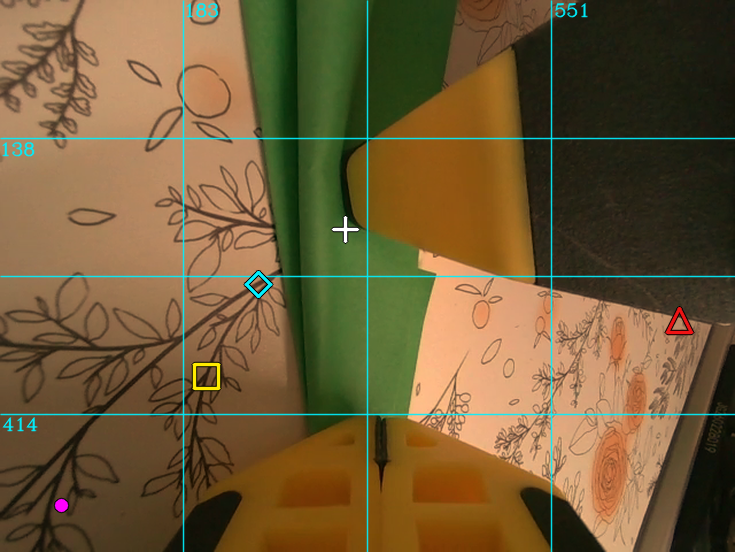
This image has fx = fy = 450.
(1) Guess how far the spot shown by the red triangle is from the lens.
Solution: 10.4 in
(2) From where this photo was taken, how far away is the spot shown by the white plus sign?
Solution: 3.7 in
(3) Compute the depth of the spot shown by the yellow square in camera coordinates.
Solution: 3.0 in
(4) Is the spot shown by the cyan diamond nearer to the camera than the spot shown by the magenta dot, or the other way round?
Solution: the spot shown by the magenta dot
